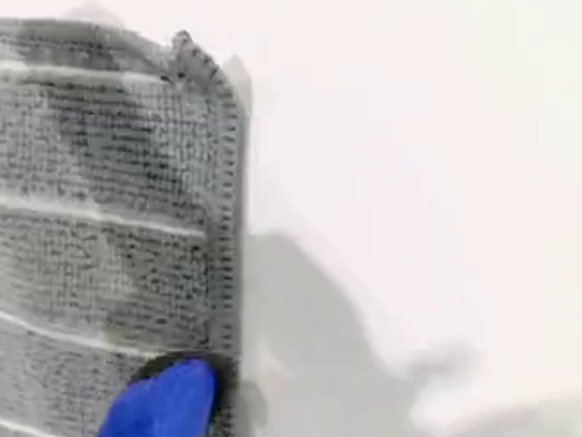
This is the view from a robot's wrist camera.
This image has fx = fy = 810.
What depth does the camera see the spot at pixel (466, 276) at in metres?
0.140

How far off is the spot at pixel (439, 428) from whoever took this picture in metres?
0.147

Which sits further from the lens, the spot at pixel (27, 409) or the spot at pixel (360, 133)?
spot at pixel (27, 409)

What's the distance between the spot at pixel (27, 409) and the spot at pixel (110, 342) in metres?
0.036

